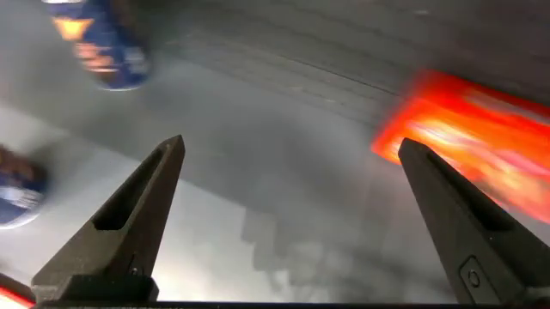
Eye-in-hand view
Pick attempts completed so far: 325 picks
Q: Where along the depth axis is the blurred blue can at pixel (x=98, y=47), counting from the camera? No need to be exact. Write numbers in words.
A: Twenty-eight centimetres.
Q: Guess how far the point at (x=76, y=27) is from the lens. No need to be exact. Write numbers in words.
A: Twenty-five centimetres.
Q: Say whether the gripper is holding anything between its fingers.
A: No, nothing
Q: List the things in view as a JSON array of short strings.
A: ["blue can", "blue can", "red-orange package", "black gripper fingers"]
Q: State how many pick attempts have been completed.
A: 325 picks
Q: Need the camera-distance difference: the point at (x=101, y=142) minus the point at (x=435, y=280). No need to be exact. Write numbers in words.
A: Five centimetres.
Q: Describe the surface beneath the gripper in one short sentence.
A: It is a grey, smooth-looking surface with patches of light and shadow.
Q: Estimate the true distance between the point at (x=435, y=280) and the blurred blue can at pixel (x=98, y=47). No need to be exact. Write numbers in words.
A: Forty-one centimetres.
